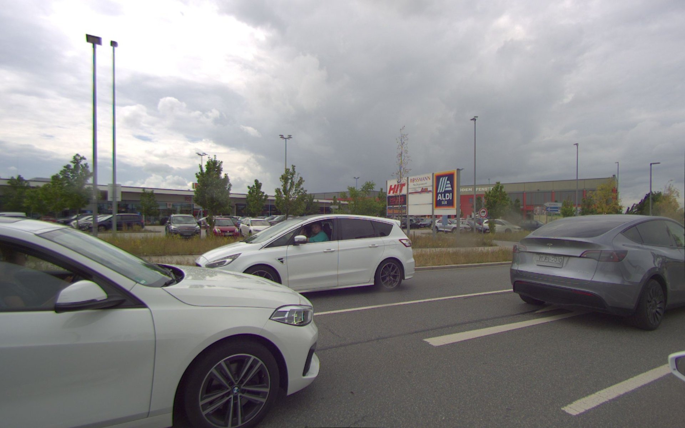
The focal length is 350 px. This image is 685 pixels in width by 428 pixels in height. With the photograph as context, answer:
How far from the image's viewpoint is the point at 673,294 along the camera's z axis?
620 centimetres

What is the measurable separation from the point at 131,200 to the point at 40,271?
71.6m

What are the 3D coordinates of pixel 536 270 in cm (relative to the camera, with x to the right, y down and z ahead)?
(295, 81, 542)

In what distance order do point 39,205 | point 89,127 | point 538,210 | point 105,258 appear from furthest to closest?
point 538,210 > point 39,205 > point 89,127 > point 105,258

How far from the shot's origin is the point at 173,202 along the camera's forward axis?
7049 centimetres

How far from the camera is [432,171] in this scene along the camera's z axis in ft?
78.3

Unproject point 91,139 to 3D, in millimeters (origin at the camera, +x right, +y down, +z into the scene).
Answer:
(-8681, -2528, 12016)

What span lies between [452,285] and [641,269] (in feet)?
12.0

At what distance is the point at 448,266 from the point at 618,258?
7.02m

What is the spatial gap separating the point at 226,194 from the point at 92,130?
956 centimetres

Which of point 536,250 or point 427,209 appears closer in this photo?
point 536,250

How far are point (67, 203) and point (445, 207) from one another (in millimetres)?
30327

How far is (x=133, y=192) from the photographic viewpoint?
6492 centimetres

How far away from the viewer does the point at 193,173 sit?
20.9 meters

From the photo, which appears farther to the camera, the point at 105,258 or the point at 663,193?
the point at 663,193

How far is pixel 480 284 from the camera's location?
831cm

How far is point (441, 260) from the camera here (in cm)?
1235

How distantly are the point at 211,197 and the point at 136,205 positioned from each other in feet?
156

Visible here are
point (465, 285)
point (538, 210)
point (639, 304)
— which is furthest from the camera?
point (538, 210)

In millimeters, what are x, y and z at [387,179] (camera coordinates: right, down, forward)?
(3429, -2931, 28638)

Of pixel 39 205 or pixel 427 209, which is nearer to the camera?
pixel 427 209

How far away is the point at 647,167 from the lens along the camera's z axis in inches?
1316

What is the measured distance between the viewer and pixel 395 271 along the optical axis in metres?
7.70
